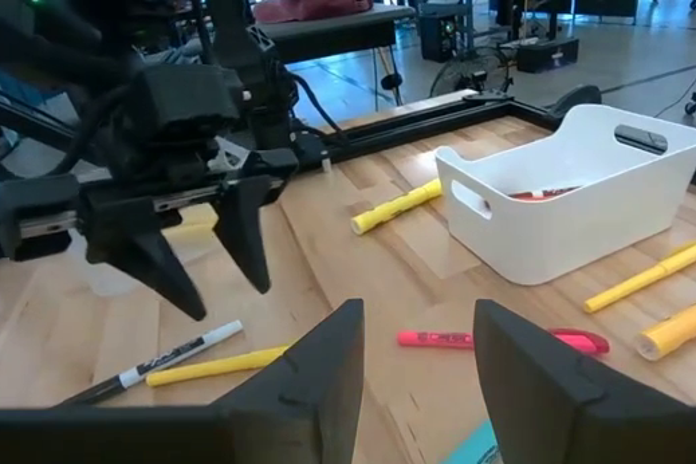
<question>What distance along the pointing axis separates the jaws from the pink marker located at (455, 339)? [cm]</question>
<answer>approx. 16.3 cm</answer>
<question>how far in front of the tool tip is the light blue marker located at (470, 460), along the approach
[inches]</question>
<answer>approx. 2.8 in</answer>
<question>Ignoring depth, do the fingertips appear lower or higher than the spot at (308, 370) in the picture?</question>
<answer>higher</answer>
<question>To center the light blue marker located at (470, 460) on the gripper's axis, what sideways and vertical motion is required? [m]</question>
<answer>right 0.034 m, down 0.124 m</answer>
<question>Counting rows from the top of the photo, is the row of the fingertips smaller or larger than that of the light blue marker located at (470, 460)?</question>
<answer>smaller</answer>
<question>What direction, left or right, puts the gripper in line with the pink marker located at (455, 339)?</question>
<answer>right</answer>
